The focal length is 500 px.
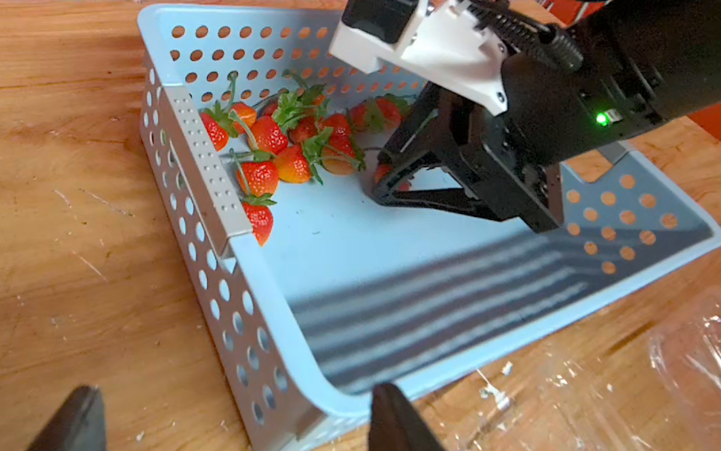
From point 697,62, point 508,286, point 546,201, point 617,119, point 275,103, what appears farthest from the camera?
point 508,286

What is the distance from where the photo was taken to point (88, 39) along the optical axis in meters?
0.319

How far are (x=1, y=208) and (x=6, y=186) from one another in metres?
0.014

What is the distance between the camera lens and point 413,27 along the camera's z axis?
23.9 centimetres

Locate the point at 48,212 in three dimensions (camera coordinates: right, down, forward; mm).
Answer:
(-162, -4, 235)

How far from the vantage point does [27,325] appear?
203 mm

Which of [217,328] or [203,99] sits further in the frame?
[203,99]

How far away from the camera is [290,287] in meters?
0.281

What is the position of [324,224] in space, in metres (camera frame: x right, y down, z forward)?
(-0.024, -0.001, 0.320)

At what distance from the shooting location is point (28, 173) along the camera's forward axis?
240 mm

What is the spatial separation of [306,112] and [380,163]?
6.1 centimetres

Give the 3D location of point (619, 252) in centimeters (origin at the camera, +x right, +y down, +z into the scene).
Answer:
(16.8, 1.1, 40.2)

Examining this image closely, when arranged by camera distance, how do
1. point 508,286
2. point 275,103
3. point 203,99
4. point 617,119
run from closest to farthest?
point 617,119 < point 203,99 < point 275,103 < point 508,286

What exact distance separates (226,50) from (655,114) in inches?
8.49

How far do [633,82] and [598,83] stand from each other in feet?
0.040

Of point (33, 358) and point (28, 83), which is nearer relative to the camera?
point (33, 358)

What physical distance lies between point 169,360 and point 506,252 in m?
0.245

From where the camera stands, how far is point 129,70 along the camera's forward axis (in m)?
0.321

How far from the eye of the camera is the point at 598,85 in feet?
0.813

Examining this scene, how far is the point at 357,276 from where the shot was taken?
0.311 metres

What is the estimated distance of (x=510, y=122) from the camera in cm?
28.1

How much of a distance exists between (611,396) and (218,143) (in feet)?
0.866

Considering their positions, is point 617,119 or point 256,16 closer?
point 617,119
